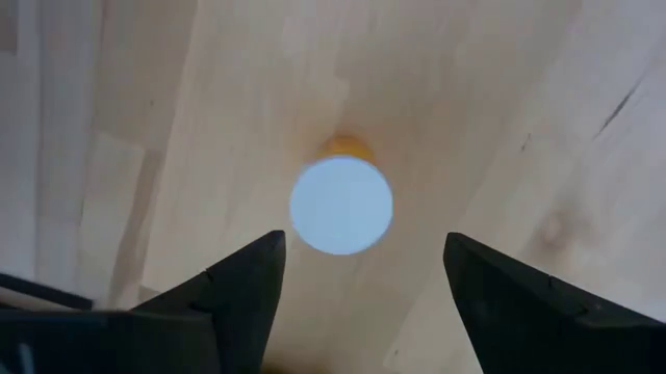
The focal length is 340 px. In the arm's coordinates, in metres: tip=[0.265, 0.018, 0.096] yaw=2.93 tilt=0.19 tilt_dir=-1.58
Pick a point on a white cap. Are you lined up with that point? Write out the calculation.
White cap: at (341, 204)
Where the gripper would land: (362, 219)
Offset right in the image ≈ -0.010 m
Offset up in the image ≈ 0.007 m
Image right, in the arm's axes = (cos(yaw), sin(yaw)) = (cos(2.93), sin(2.93)) = (-0.978, 0.210)
Image up, in the arm's axes = (-sin(yaw), cos(yaw)) = (-0.210, -0.978)
Move = offset right · image right + offset up · image up = -0.010 · (-0.978, 0.210) + 0.007 · (-0.210, -0.978) = (0.008, -0.009) m
New position = tip + move = (0.265, 0.018) + (0.008, -0.009) = (0.273, 0.009) m
Distance to move = √(0.008² + (-0.009)²) = 0.012 m
Lined up (within 0.02 m)? 0.012 < 0.02, so yes
